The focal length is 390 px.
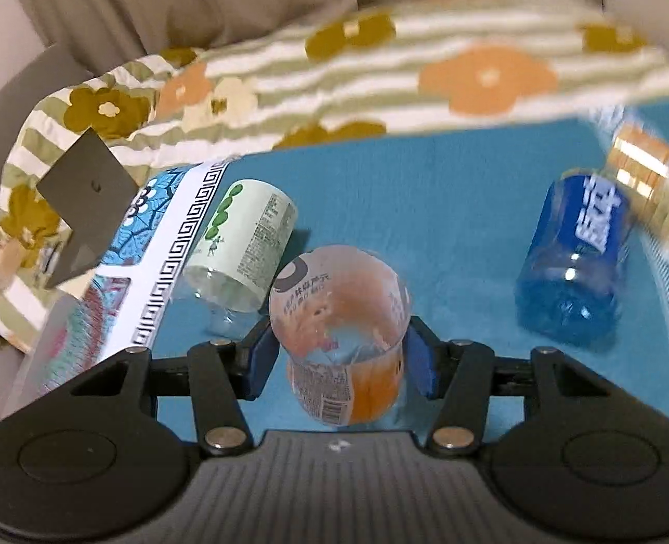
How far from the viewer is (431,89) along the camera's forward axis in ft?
2.30

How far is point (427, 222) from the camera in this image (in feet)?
0.96

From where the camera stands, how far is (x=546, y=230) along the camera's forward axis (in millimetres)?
199

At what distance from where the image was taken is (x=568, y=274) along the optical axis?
173mm

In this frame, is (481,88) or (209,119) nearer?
(481,88)

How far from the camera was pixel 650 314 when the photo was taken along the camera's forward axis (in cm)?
19.1

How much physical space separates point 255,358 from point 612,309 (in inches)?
6.96

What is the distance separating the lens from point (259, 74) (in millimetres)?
979

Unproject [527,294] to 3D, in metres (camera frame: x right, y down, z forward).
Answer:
(0.107, 0.014, 0.197)

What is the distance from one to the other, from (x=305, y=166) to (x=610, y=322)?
30.5 cm

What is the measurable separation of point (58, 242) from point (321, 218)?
2.814 feet

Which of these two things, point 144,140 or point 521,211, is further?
point 144,140

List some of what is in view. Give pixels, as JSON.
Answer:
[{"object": "orange-labelled cup", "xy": [339, 328]}]

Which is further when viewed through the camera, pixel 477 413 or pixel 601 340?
pixel 601 340

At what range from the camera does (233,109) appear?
0.93 m

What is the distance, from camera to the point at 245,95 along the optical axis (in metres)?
0.95

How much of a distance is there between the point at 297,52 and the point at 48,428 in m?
1.12

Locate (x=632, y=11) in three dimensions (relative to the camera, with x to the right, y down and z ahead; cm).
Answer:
(92.0, -76.6, 70.6)
